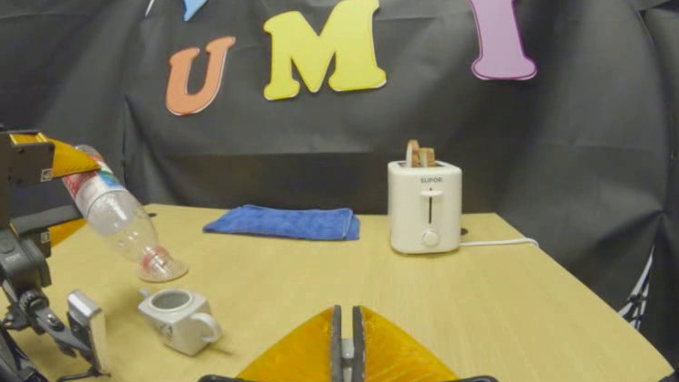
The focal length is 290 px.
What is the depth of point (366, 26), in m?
0.659
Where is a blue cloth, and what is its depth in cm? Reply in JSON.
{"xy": [318, 226], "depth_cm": 62.9}
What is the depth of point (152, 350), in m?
0.195
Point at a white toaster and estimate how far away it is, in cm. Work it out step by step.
Pixel: (424, 186)
Edge pixels: (387, 207), (461, 207)
Apparent span = 461 − 387 = 74 px
Real span ≈ 12.5 cm
Distance from the camera = focal length × real span / apparent span = 290 × 12.5 / 74 = 49.0 cm
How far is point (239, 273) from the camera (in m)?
0.416
